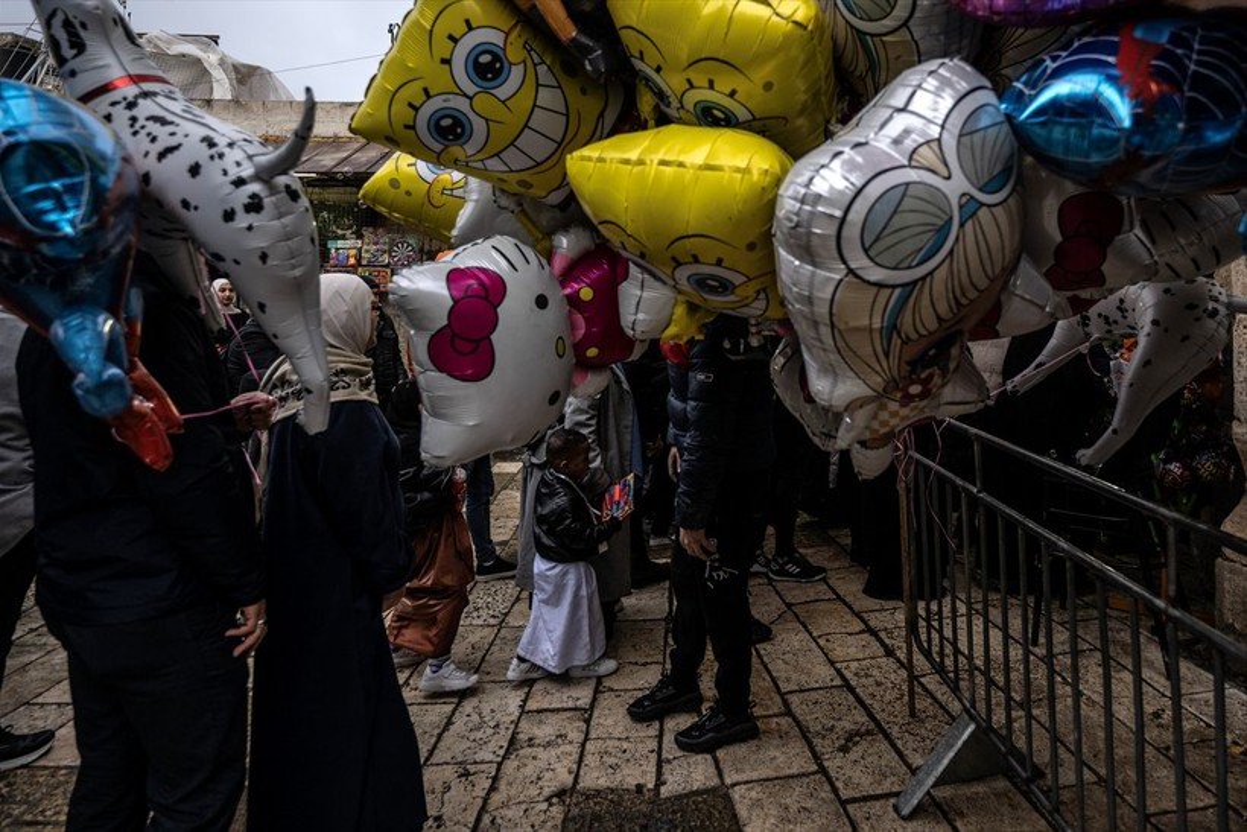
distance camera to the hello kitty balloon located at (485, 347) ... 1.83m
the yellow spongebob balloon located at (691, 210) depth (from camera) ... 1.60m
nearest pick (point (155, 510), point (101, 61)) ... point (101, 61)
